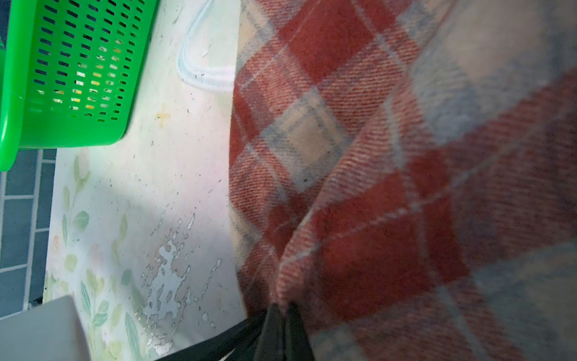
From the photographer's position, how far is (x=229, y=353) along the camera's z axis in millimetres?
127

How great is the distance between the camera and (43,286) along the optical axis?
0.43 meters

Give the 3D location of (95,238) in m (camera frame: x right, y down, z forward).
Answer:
(-0.259, 0.073, 0.296)

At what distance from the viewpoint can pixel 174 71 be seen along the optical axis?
220 mm

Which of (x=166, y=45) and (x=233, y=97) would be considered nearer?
(x=233, y=97)

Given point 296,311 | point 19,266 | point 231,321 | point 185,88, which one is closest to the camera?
point 296,311

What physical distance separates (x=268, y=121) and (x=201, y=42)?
0.387 feet

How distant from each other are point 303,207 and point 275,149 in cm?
3.7

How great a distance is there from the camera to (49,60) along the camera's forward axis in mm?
173

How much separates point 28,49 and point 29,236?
0.44m

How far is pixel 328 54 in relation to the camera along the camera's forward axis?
12.5 cm

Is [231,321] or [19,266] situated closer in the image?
[231,321]

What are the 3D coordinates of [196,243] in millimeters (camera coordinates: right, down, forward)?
(-83, 53, 202)

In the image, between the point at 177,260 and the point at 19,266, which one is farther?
the point at 19,266

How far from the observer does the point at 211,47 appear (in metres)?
0.20

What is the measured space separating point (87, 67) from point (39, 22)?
0.131 feet

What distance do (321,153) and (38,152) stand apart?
545 mm

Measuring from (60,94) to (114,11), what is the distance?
0.08 m

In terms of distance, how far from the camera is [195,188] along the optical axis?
20.3 centimetres

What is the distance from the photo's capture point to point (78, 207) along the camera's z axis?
0.32 m

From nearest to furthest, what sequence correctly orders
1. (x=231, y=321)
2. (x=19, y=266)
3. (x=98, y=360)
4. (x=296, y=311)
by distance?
(x=296, y=311) < (x=231, y=321) < (x=98, y=360) < (x=19, y=266)

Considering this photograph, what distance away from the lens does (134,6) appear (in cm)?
20.9

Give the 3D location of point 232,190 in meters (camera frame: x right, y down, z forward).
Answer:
(-0.039, 0.007, 0.158)
